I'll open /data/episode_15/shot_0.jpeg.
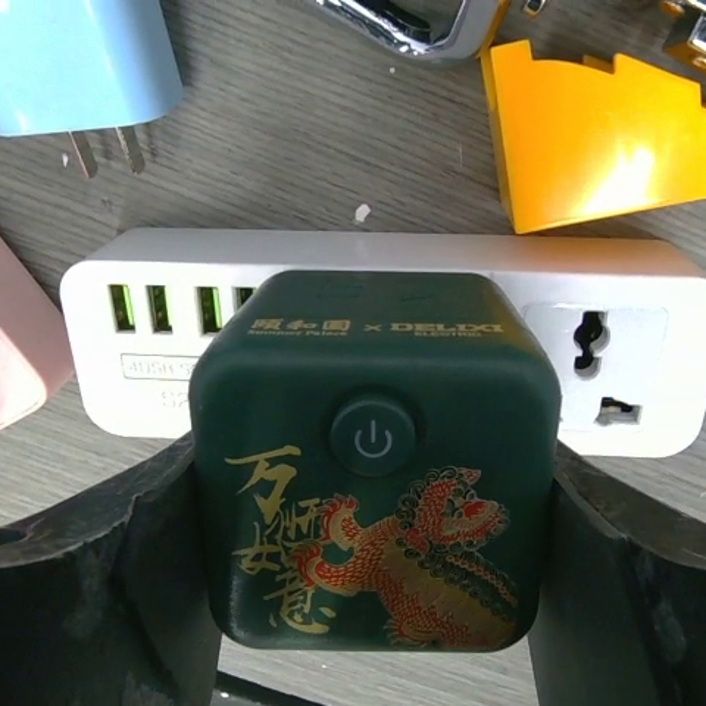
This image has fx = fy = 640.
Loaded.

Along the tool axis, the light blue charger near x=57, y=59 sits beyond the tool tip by 1.9 in.
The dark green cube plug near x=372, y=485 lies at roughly 3.8 in from the camera.
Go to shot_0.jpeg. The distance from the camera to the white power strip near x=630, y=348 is 5.9 in.
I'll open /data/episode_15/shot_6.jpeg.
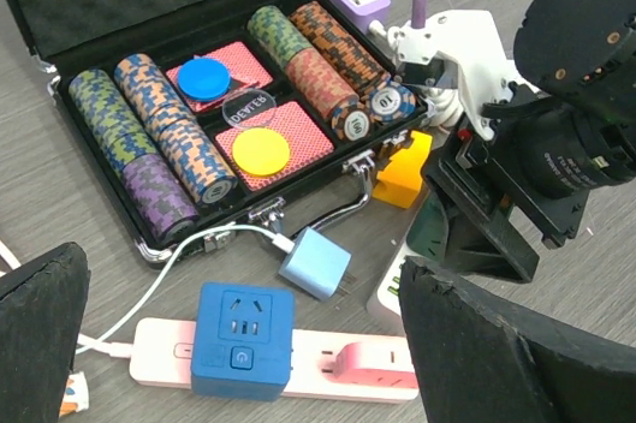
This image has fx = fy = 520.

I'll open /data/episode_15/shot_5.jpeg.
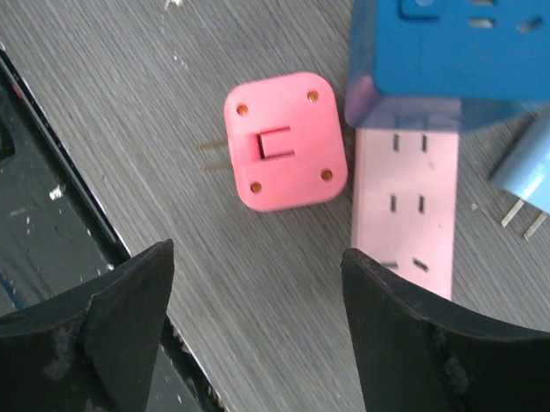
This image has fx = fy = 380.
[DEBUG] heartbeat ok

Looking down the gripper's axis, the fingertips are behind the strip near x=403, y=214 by 1.1 in.
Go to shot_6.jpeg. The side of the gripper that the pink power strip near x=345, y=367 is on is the right.
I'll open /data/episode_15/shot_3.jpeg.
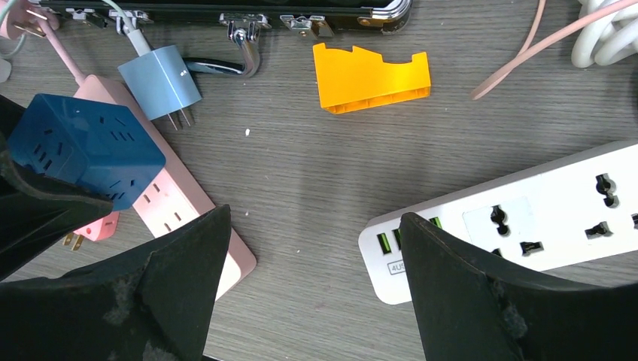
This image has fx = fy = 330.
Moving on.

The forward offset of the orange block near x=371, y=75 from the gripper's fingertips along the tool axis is 3.3 in.
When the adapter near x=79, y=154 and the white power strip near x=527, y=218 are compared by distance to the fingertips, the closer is the white power strip.
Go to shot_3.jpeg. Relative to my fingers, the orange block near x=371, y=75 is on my right.
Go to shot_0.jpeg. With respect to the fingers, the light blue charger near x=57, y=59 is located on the left.
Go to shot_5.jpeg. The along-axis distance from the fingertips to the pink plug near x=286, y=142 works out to 2.5 in.
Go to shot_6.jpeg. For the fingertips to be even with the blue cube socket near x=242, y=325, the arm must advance 2.5 in.
